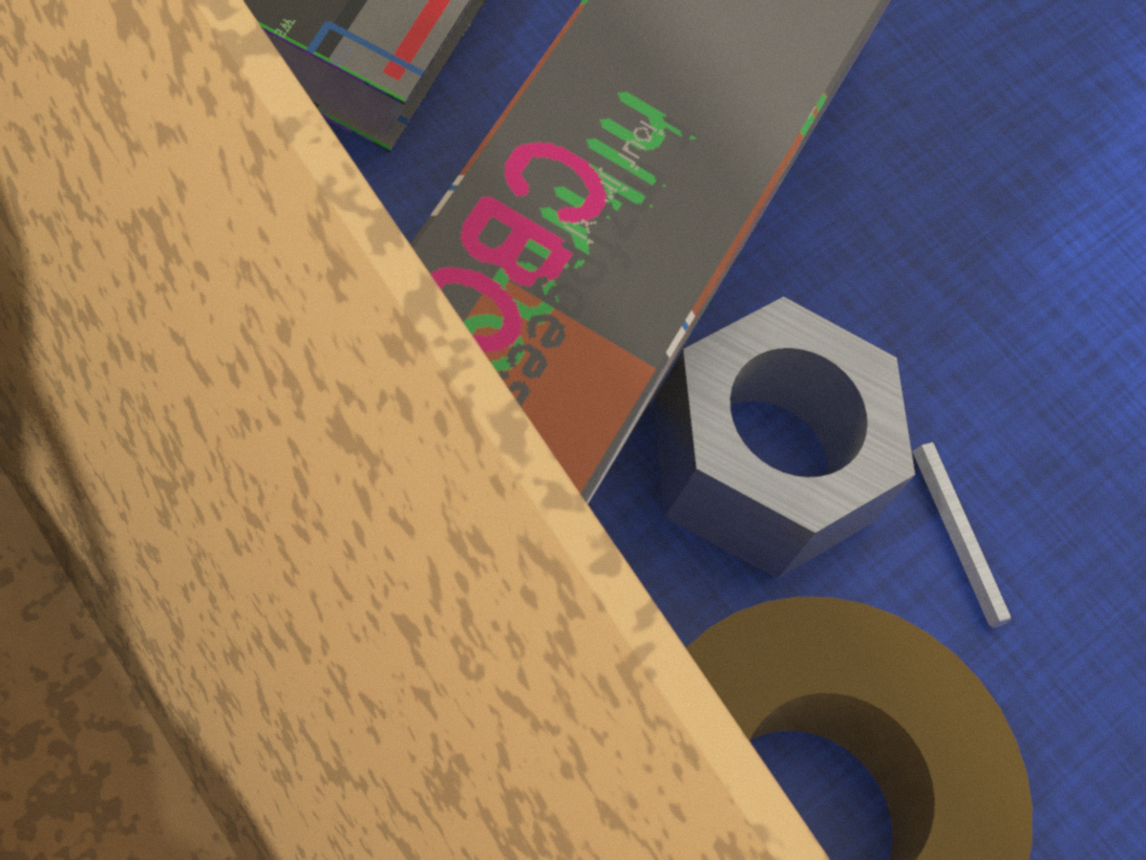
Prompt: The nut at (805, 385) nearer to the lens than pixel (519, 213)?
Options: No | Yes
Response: No

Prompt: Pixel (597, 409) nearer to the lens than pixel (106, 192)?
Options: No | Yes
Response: No

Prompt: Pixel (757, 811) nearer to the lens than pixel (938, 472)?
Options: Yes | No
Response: Yes

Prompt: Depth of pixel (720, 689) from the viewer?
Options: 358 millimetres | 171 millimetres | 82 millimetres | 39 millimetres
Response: 358 millimetres

